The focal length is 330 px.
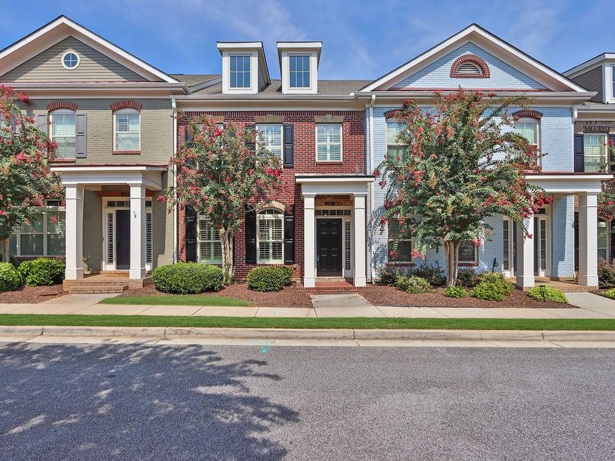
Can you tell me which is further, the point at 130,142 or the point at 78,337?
the point at 130,142

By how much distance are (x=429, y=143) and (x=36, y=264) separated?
44.6ft

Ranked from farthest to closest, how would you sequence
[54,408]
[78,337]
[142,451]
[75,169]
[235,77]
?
1. [235,77]
2. [75,169]
3. [78,337]
4. [54,408]
5. [142,451]

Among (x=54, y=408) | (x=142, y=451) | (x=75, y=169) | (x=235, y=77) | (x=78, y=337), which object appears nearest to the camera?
(x=142, y=451)

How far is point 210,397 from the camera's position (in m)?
4.06

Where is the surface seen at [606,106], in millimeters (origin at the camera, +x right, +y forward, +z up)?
(11907, 13723, 4953)

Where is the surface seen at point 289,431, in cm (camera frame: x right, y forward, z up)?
(-19, 338, -204)

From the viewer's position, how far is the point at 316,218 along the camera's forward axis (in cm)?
1345

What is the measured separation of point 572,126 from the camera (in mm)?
13405

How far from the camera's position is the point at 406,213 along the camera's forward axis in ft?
36.0

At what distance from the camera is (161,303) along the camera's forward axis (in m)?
9.21

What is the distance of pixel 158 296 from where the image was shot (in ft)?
32.7

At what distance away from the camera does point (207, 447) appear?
10.0ft

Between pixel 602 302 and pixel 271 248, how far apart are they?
424 inches

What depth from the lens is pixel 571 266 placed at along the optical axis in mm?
13388

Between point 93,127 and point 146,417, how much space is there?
12888 mm

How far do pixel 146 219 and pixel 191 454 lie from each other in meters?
11.6

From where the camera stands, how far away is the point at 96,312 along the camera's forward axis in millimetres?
8070

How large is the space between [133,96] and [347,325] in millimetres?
12084

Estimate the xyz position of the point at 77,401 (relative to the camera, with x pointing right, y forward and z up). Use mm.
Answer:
(-2764, 3920, -2049)

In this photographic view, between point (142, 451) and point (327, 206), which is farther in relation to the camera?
point (327, 206)

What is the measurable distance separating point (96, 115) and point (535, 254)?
18.5m

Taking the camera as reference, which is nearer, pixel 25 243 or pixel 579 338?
pixel 579 338
